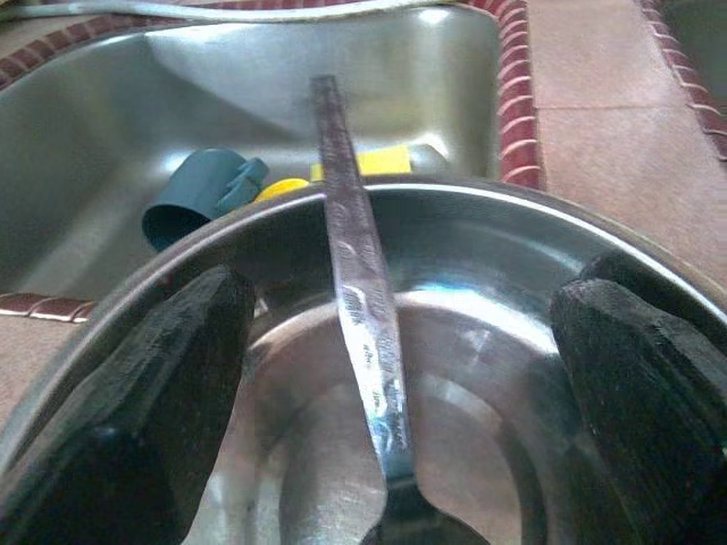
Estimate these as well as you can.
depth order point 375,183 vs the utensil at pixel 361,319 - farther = point 375,183
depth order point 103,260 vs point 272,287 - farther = point 103,260
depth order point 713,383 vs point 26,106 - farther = point 26,106
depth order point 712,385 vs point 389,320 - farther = point 389,320
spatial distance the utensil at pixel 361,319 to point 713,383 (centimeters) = 5.5
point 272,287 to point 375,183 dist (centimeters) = 4.3
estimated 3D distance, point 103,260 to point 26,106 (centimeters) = 14.3
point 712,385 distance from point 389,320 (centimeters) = 5.0
